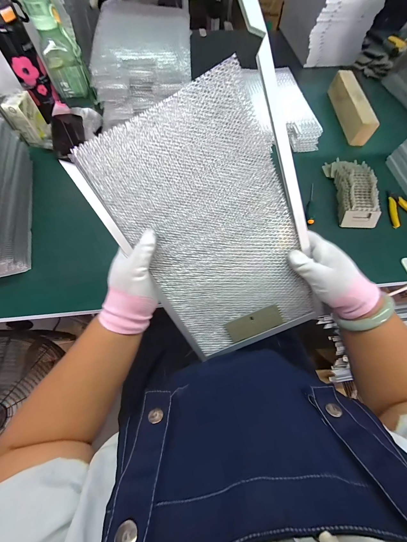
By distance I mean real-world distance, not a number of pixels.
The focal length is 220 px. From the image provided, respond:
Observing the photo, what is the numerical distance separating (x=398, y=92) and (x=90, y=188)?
3.734 feet

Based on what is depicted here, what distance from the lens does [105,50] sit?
46.6 centimetres

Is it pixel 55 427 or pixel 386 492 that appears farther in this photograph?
pixel 55 427

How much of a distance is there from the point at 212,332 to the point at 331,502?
0.219m

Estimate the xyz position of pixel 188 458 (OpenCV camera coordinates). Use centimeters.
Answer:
(-1.3, 15.8, 18.4)

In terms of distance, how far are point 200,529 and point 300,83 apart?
1.205 meters

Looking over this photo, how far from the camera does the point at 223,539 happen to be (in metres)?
0.139

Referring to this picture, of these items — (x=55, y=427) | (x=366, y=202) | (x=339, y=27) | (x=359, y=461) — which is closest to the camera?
(x=359, y=461)

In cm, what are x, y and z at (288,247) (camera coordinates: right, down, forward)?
(11.3, -3.2, 29.0)

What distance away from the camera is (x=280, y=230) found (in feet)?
0.917

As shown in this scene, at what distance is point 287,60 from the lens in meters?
0.930

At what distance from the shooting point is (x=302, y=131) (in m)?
0.615

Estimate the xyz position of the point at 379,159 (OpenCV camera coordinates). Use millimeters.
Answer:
(518, -328, 641)

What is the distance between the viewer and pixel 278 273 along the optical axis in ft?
1.005

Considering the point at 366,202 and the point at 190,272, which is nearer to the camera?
the point at 190,272

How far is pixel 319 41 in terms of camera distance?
765 millimetres

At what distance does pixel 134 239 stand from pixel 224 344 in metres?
0.216

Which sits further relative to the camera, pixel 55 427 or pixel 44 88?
pixel 44 88

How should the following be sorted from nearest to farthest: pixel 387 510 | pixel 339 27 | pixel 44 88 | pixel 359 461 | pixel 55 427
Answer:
pixel 387 510 < pixel 359 461 < pixel 55 427 < pixel 44 88 < pixel 339 27

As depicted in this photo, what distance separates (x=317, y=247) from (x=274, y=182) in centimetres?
10.0

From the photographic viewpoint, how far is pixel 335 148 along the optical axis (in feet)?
2.232

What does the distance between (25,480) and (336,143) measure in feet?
3.131

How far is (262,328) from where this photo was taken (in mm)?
338
